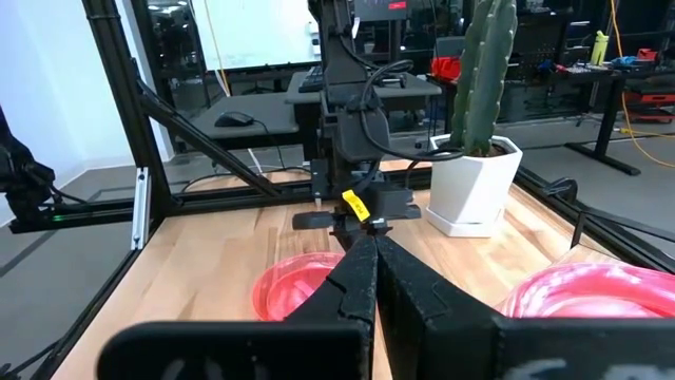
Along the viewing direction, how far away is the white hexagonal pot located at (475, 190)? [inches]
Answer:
20.6
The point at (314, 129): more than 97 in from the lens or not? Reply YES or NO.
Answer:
NO
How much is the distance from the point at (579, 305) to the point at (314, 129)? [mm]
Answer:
882
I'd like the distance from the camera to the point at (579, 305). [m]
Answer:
0.213
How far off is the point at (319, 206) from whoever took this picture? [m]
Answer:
0.697
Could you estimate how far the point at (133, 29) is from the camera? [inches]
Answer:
122.5
